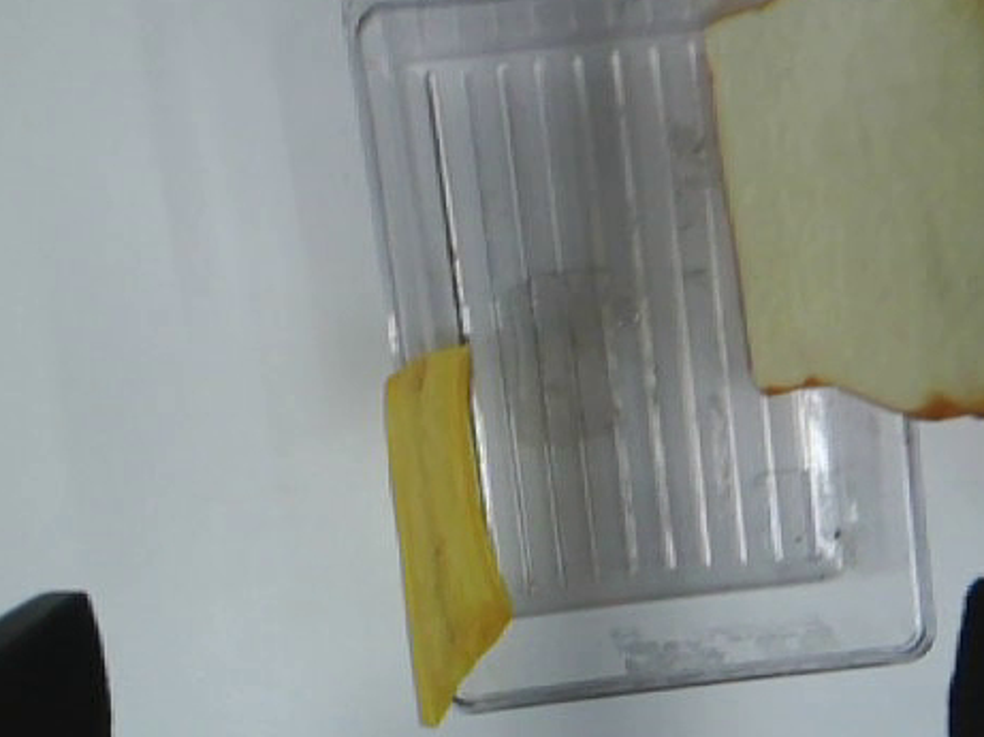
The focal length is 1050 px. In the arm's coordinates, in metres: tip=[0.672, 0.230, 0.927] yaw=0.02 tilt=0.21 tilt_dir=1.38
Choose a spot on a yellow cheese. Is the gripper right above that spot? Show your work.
Yellow cheese: pixel (459, 609)
Going straight down, the gripper lands at: (487, 386)
Gap right in the picture ~ -0.008 m
Gap up in the picture ~ -0.055 m
Picture right, in the arm's axes = (cos(yaw), sin(yaw)) = (cos(0.02), sin(0.02)) = (1.000, 0.020)
Picture up, in the arm's axes = (-sin(yaw), cos(yaw)) = (-0.020, 1.000)
Move = gap right * picture right + gap up * picture up = -0.008 * (1.000, 0.020) + (-0.055) * (-0.020, 1.000) = (-0.007, -0.055) m
New position = tip + move = (0.672, 0.230) + (-0.007, -0.055) = (0.665, 0.175) m
Distance to move = sqrt((-0.007)**2 + (-0.055)**2) = 0.055 m
Lined up (within 0.02 m)? 0.055 >= 0.02, so no
